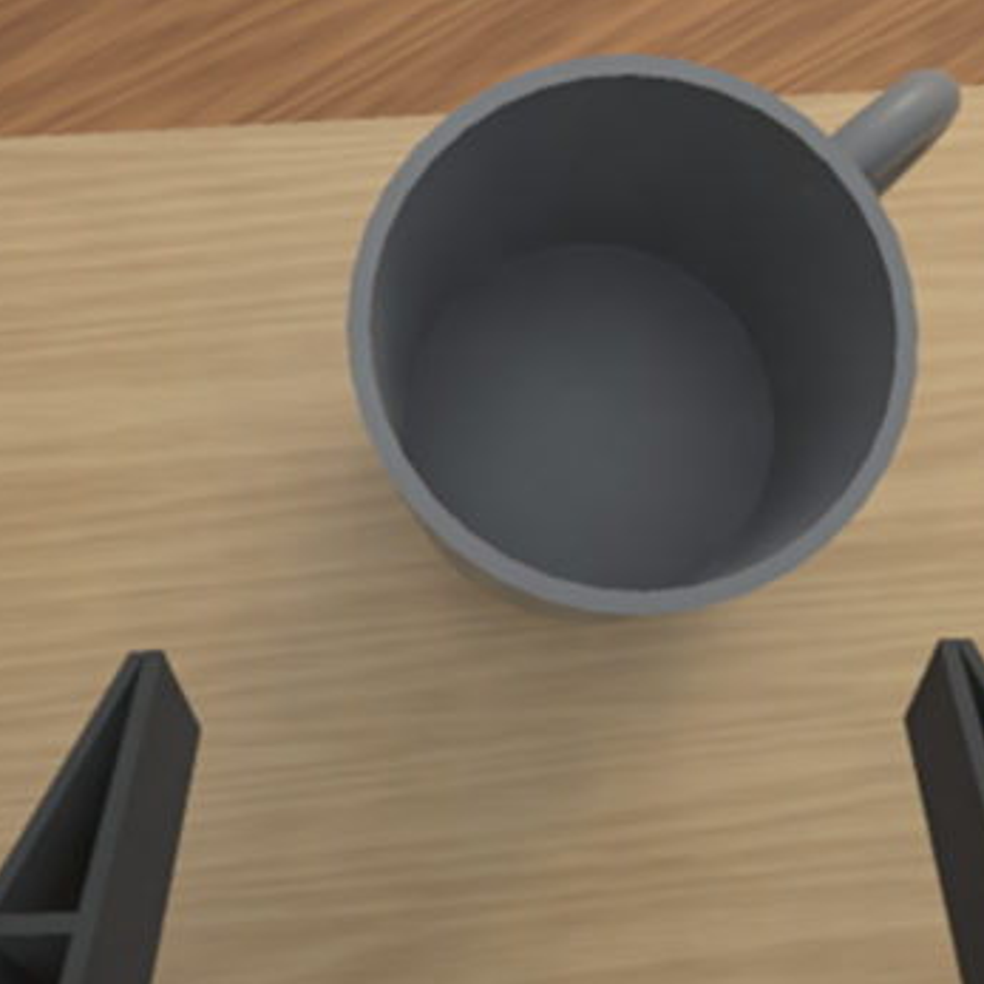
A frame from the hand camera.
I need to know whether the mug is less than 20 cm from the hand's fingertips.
yes
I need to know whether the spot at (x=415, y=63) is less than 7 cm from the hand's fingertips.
no
